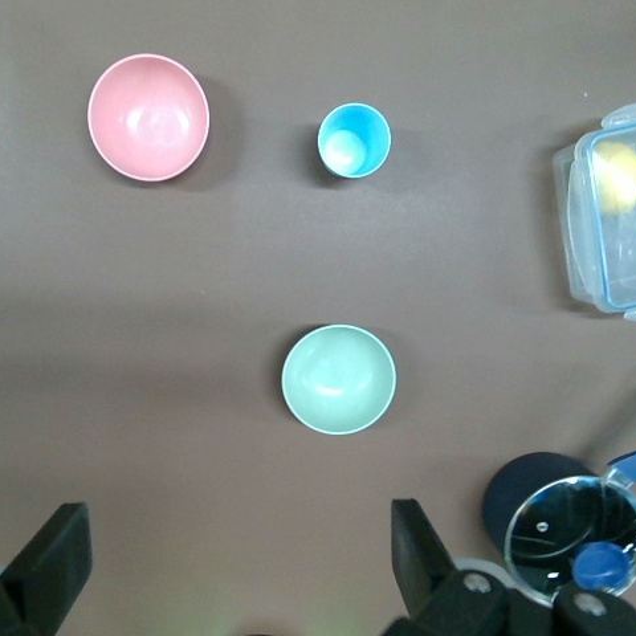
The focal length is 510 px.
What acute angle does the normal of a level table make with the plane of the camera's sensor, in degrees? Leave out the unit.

80

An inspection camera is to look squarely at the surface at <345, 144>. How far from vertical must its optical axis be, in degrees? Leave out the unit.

2

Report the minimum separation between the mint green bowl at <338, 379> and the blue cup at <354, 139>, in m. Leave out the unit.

0.175

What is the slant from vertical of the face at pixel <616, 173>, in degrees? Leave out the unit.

84

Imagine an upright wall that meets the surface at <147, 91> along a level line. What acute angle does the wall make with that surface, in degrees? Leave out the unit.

60

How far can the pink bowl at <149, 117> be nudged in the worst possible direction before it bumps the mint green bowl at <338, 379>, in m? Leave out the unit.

0.243

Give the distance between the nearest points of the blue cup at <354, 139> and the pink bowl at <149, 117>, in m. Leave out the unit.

0.127

